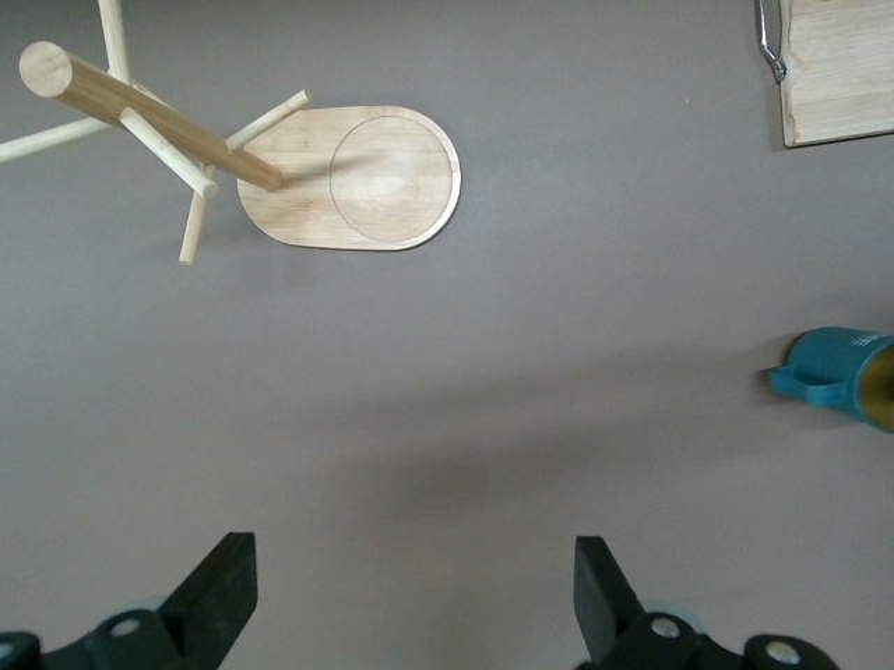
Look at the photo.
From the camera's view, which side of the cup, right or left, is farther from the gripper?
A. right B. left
A.

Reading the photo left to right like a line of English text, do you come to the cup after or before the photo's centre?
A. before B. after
B.

